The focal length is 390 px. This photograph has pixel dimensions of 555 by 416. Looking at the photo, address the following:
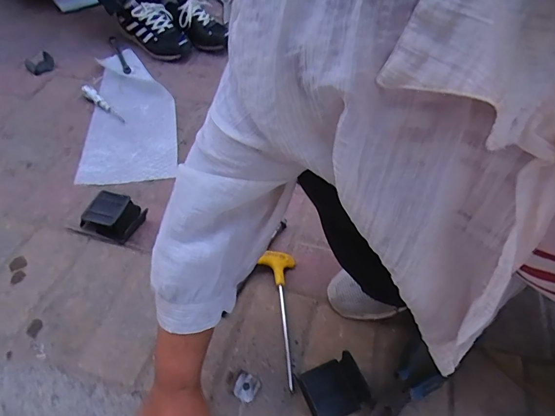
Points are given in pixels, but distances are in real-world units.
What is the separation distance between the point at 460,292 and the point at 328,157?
0.525 ft

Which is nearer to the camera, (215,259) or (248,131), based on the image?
(248,131)

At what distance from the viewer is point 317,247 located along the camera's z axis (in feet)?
2.242

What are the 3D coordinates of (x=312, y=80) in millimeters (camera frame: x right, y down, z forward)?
(19, -70, 211)

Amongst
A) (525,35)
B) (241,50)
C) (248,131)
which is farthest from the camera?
(248,131)

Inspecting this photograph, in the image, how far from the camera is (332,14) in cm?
19.8

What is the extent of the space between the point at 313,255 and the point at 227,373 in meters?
0.241

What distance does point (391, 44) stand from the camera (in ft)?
0.635

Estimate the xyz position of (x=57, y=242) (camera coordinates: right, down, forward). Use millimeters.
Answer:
(-371, 58, 653)

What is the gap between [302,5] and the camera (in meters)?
0.205

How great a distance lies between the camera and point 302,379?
1.749 ft

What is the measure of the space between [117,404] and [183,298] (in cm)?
24.2

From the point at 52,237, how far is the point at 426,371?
0.627 m

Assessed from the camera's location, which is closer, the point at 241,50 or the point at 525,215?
the point at 525,215

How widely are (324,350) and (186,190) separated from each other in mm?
340

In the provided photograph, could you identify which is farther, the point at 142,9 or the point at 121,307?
the point at 142,9

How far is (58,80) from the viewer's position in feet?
3.107

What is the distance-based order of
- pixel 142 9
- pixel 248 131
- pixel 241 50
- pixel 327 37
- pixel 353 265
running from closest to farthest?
pixel 327 37, pixel 241 50, pixel 248 131, pixel 353 265, pixel 142 9

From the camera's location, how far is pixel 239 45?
24.4cm

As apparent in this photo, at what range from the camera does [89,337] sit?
22.31 inches

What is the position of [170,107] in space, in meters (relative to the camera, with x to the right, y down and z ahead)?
(-0.243, -0.230, 0.883)

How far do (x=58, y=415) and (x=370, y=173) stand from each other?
20.05 inches

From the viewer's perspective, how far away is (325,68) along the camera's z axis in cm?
20.4
